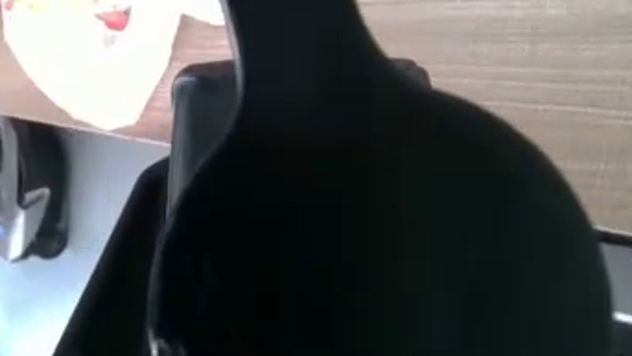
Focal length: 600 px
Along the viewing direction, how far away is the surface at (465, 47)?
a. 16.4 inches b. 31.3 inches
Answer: a
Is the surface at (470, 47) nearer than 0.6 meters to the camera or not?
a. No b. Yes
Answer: b
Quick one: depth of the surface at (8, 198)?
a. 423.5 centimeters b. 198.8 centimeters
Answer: b
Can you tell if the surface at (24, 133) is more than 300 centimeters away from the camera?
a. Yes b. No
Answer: b
